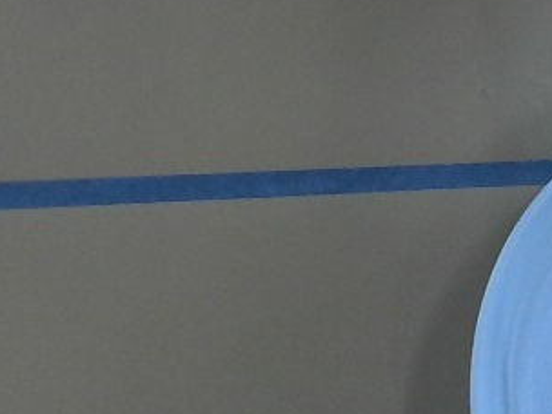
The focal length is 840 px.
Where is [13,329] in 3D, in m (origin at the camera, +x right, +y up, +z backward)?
(-0.079, -0.036, -0.272)

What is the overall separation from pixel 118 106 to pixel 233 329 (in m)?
0.081

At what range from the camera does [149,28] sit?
0.926 feet

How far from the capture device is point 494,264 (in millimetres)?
281

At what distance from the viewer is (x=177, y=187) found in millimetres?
279

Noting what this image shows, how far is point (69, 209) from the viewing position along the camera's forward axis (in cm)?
27.7

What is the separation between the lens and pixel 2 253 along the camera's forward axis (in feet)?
0.898

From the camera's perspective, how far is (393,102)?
0.284 m

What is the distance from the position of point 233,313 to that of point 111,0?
11.0cm

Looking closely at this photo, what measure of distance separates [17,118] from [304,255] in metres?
0.101

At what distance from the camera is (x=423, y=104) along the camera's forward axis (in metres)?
0.284

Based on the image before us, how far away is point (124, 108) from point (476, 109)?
11.8cm

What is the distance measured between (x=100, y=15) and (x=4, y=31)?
0.030 metres

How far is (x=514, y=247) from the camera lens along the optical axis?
269 mm

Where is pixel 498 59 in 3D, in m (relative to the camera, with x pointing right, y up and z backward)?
(0.078, 0.052, -0.288)

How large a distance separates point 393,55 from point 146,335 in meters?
0.122

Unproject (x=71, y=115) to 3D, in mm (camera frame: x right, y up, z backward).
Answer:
(-65, 30, -280)

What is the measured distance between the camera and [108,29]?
0.924 ft
